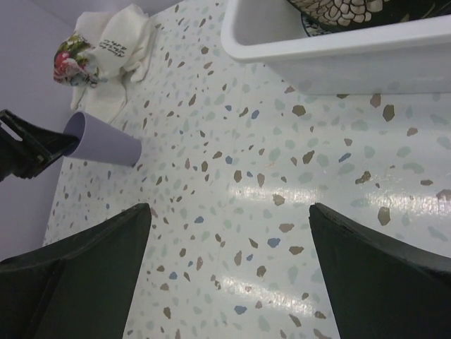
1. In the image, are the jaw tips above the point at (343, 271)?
Yes.
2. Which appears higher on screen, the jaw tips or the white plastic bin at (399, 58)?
The white plastic bin at (399, 58) is higher in the image.
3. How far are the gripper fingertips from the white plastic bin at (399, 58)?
Close to 19.8 centimeters.
